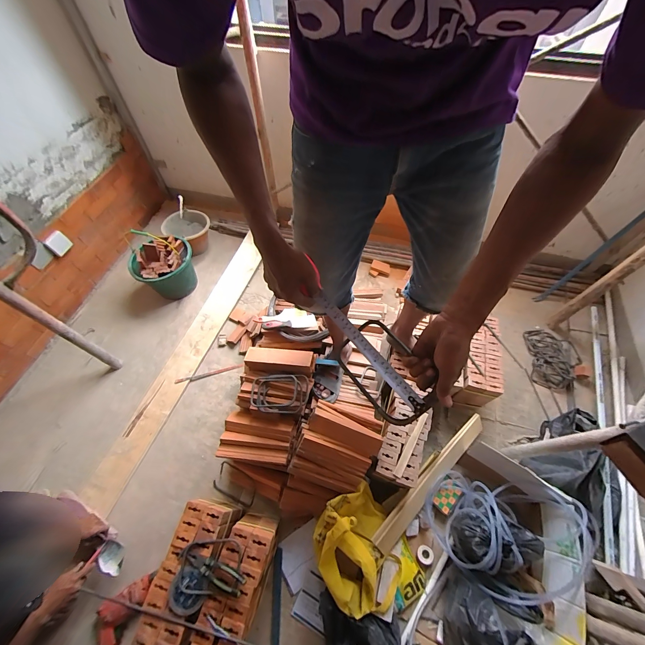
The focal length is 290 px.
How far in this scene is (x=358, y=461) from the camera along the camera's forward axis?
93.2cm

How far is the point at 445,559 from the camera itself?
980mm

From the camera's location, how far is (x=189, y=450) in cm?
117.3

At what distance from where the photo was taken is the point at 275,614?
3.047 ft

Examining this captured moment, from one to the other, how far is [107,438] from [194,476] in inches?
16.52

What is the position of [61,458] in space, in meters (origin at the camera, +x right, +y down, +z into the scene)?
(-1.028, 0.536, 1.138)

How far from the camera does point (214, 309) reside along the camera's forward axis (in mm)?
1500

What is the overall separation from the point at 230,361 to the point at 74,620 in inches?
37.88

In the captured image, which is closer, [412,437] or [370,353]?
[370,353]

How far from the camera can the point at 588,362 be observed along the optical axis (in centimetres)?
132.8

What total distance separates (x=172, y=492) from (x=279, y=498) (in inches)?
17.15

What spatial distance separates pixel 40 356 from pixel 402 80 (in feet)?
5.996

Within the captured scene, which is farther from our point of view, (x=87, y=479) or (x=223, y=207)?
(x=223, y=207)

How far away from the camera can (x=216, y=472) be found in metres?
1.137

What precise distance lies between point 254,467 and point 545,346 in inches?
55.94

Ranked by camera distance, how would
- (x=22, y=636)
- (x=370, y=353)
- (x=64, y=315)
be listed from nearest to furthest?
(x=370, y=353) → (x=22, y=636) → (x=64, y=315)

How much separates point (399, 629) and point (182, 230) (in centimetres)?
194.2

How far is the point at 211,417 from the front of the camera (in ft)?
4.110

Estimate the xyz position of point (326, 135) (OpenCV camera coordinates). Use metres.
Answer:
(0.006, -0.303, 0.468)

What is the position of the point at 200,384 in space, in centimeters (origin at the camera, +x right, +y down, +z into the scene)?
(-55.2, 27.9, 130.8)

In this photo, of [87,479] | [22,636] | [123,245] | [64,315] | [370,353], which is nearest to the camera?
[370,353]

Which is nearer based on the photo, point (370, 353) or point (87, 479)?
point (370, 353)

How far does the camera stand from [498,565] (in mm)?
821
